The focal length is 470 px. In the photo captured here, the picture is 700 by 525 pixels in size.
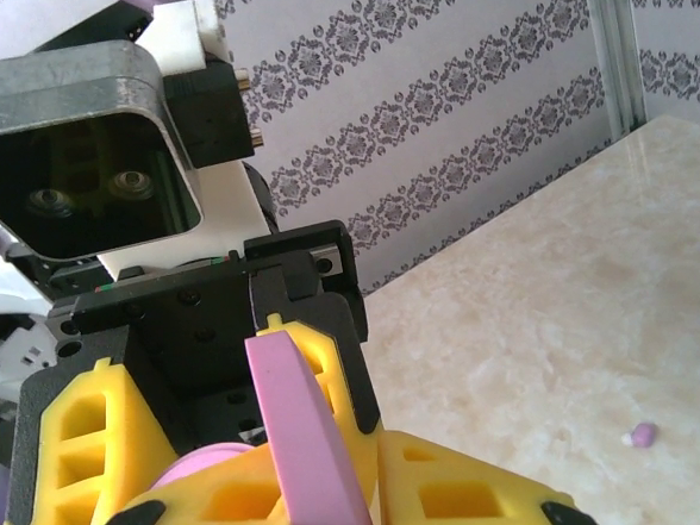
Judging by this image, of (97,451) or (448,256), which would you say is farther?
(448,256)

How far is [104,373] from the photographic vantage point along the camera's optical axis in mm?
116

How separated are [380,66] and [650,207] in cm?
41.3

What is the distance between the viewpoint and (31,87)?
90 mm

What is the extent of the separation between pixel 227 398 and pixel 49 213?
0.08 metres

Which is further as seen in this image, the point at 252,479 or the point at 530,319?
the point at 530,319

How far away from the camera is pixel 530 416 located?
0.48 m

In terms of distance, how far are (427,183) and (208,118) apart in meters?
0.69

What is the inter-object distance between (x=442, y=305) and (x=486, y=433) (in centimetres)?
21.5

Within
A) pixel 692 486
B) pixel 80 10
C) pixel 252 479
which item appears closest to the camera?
pixel 252 479

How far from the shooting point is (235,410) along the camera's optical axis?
0.16 metres

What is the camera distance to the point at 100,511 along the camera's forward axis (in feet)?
0.32

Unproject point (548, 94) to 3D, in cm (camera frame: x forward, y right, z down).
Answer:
(75.1, 31.8, -26.9)

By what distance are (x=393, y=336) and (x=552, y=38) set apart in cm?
50.9

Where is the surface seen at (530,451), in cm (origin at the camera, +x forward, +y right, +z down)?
(45.4, 17.8, 18.7)

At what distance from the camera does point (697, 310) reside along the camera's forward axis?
47.7 centimetres

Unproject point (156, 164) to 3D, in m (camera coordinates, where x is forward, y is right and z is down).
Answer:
(0.101, -0.042, -0.021)

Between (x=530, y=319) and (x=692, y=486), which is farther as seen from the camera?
(x=530, y=319)

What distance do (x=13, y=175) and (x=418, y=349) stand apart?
0.57 meters

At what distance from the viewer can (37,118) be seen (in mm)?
87

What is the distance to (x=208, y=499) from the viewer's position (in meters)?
0.06

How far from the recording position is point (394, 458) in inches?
2.97

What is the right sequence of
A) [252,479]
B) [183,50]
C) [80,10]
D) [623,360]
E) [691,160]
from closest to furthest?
[252,479], [183,50], [623,360], [80,10], [691,160]
